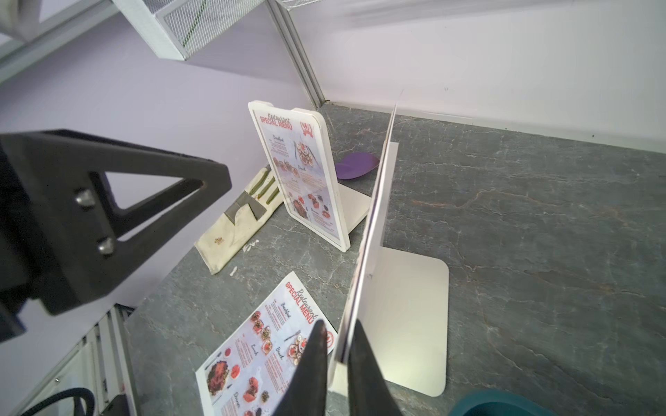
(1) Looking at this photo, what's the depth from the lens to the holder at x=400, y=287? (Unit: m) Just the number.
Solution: 0.323
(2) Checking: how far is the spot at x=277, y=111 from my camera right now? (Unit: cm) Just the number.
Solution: 30.3
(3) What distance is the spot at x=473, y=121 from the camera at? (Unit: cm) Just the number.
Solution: 45.2
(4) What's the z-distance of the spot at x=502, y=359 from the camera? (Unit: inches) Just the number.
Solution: 9.9
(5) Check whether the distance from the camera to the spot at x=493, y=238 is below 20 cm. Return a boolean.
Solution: False
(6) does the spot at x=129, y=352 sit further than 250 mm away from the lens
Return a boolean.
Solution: True
